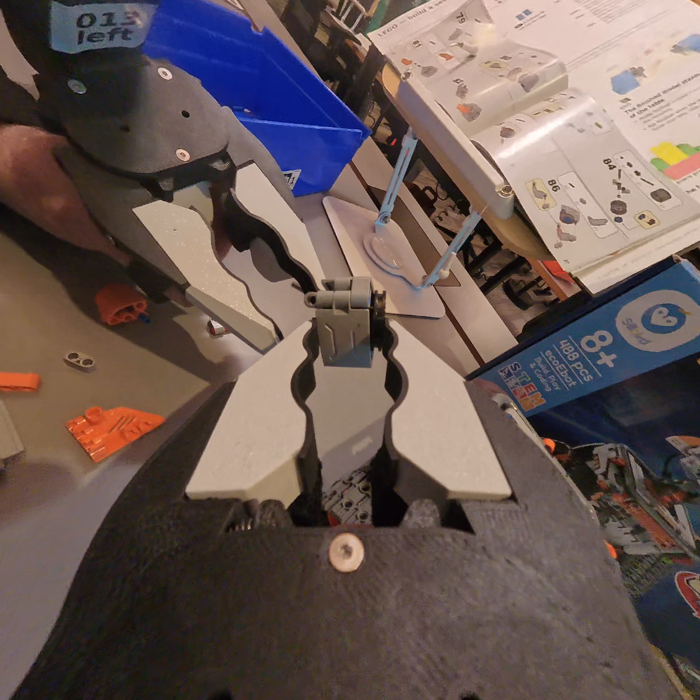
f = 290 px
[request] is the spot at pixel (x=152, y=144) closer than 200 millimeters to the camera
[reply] yes
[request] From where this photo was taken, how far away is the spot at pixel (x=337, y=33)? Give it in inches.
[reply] Looks like 79.5 inches.
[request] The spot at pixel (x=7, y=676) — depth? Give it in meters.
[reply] Approximately 0.116 meters.
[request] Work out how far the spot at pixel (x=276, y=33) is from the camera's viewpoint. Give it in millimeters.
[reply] Approximately 873 millimeters.
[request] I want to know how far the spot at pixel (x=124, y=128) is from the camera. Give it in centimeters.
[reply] Maybe 13.4 centimeters.
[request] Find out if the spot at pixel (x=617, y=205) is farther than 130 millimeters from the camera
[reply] yes
